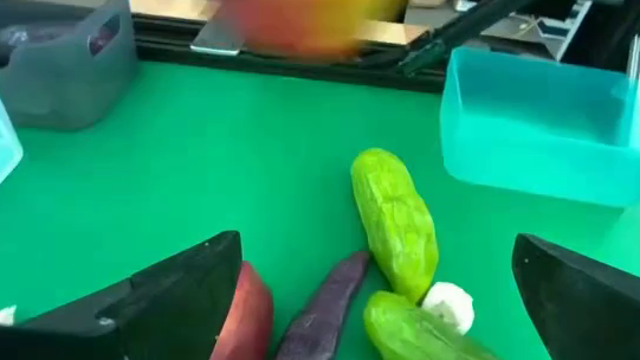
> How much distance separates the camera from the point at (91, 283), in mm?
The point at (91, 283) lies at roughly 246 mm from the camera.
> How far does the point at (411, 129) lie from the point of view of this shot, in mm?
Looking through the camera, the point at (411, 129) is about 381 mm away.
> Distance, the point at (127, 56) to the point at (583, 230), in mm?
Measured in 3D, the distance from the point at (127, 56) to the point at (583, 230) is 437 mm.
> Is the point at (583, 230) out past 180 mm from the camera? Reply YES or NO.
YES
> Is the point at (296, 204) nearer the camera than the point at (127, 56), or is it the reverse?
Between the point at (127, 56) and the point at (296, 204), the nearer to the camera turns out to be the point at (296, 204).
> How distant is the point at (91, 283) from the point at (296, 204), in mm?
The point at (296, 204) and the point at (91, 283) sit about 144 mm from each other.
